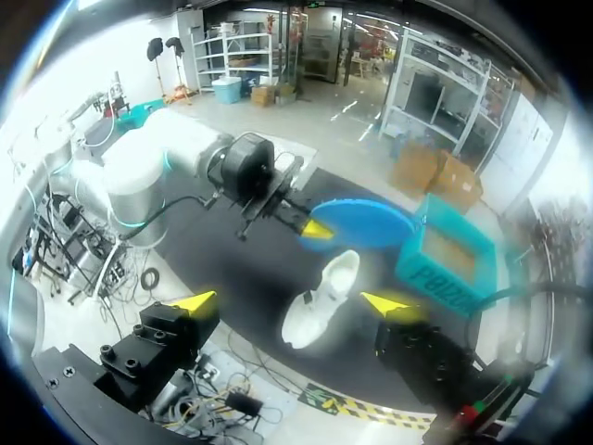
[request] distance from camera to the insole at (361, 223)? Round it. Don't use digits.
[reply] Nineteen centimetres.
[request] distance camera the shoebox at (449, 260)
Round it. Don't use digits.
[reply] Fifty-seven centimetres.
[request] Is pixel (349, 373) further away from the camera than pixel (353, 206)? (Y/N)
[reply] Y.
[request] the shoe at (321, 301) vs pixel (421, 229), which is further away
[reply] Pixel (421, 229).
